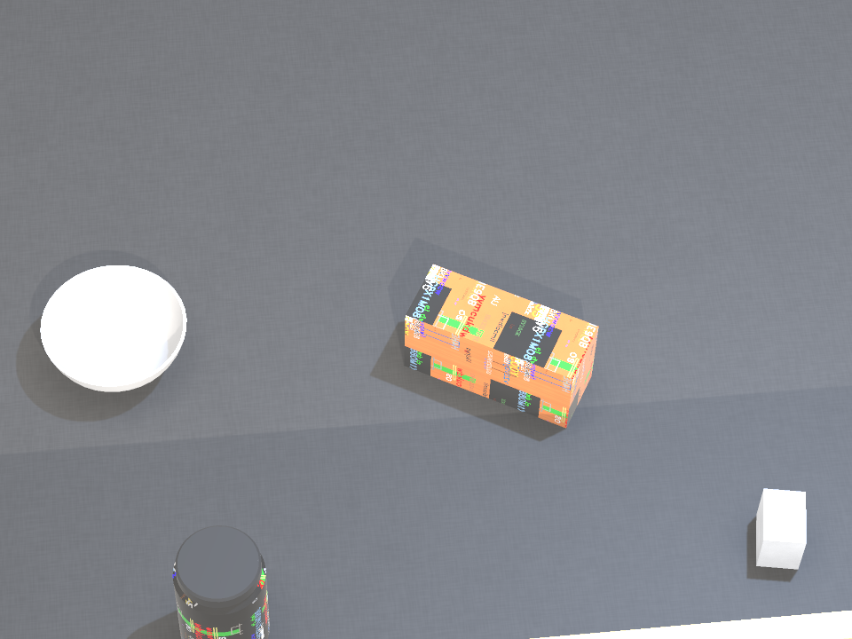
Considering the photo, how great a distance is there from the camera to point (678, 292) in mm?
2370

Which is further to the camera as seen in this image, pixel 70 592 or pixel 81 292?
pixel 81 292

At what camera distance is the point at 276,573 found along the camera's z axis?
7.186 feet

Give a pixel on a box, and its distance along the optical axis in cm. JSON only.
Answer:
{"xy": [500, 345], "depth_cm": 222.6}

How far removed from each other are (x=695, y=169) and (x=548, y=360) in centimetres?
34.0

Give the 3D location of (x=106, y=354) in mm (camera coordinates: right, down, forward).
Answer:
(-302, 33, 2310)

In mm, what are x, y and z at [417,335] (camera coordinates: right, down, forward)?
(-8, 14, 2261)

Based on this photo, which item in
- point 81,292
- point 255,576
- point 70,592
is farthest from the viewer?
point 81,292

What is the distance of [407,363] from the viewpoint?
7.574 feet

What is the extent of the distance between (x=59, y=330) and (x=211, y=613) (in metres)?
0.385

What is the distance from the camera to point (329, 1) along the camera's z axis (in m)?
2.565

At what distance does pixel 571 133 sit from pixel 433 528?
1.567ft

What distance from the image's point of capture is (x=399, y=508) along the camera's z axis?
7.316 ft

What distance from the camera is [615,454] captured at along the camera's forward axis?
2.267 metres

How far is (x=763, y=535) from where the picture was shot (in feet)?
7.106

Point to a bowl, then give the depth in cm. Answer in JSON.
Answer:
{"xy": [114, 327], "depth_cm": 232.7}

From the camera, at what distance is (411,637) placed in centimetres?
215.8

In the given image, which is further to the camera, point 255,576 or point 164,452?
point 164,452

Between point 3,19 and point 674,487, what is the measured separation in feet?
2.841
